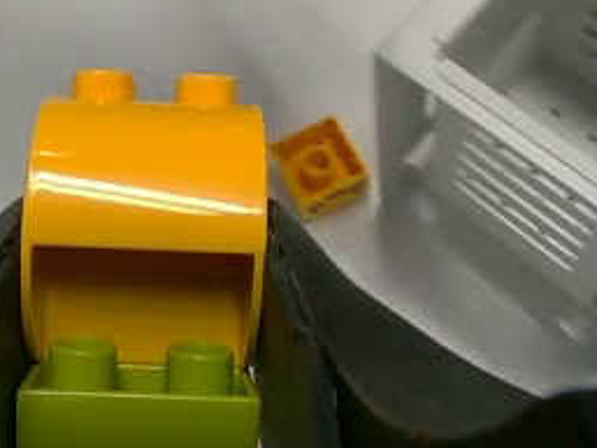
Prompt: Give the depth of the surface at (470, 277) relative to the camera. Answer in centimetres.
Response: I'd say 38.3 cm.

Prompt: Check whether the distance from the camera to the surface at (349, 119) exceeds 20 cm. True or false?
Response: true

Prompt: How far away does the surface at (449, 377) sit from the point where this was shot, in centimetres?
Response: 8.3 cm from the camera.

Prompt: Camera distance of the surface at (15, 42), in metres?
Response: Close to 0.447 m.

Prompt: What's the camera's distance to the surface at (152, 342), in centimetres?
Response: Depth: 12.4 cm.

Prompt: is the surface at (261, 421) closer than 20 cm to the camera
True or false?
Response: true

